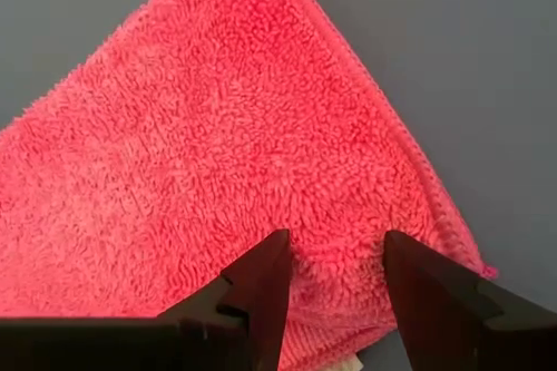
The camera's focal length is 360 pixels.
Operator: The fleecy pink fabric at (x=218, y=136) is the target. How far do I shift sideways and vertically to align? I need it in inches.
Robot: left by 1.6 inches; up by 1.0 inches
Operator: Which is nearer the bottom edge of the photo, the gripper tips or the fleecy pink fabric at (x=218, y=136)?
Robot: the gripper tips
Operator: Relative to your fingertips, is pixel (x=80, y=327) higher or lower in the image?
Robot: lower
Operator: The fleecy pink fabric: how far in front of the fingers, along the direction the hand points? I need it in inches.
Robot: 1.4 inches
